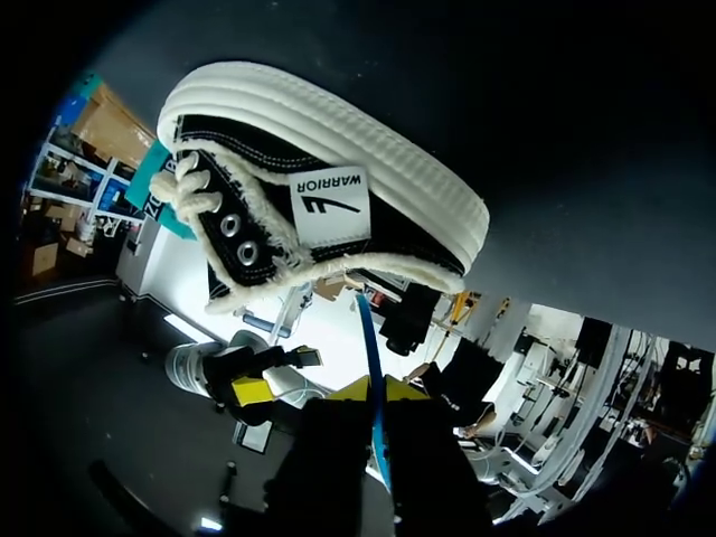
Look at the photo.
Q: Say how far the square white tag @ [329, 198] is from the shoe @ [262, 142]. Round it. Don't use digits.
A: five centimetres
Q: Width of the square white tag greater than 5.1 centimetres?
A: no
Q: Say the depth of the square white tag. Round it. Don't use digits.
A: ten centimetres
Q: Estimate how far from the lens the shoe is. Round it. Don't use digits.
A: nine centimetres
